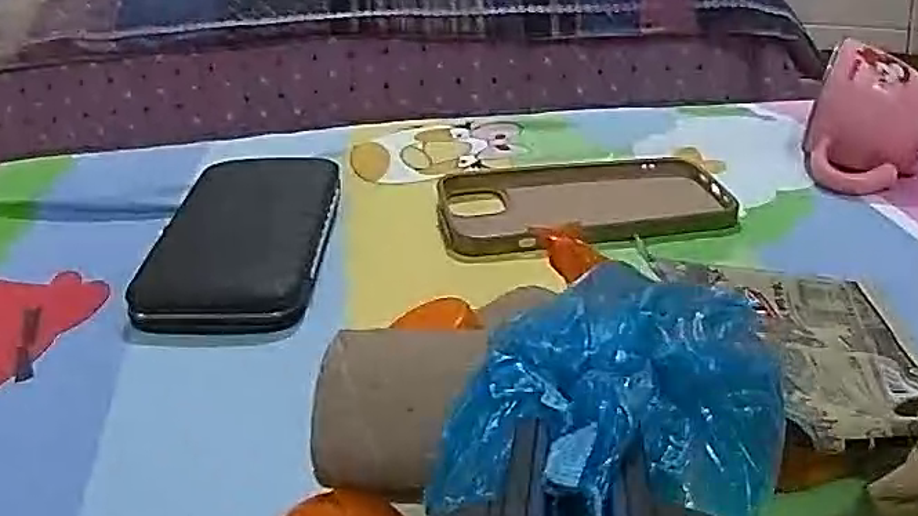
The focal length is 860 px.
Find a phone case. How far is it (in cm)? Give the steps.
Position in the image: (583, 207)
Endpoints: (438, 217), (733, 196)
Size in pixels = √((733 - 438)² + (217 - 196)²) = 296 px
True size ≈ 15.7 cm
Depth = focal length · true size / size in pixels = 860 · 15.7 / 296 = 45.6 cm
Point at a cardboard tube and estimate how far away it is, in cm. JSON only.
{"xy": [389, 414], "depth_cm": 21.1}
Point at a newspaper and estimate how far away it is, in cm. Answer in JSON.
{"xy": [852, 366], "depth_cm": 27.8}
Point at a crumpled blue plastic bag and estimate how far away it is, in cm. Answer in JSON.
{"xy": [617, 393], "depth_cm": 12.8}
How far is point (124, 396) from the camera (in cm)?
28.6
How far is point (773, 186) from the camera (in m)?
0.49
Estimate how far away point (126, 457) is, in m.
0.26
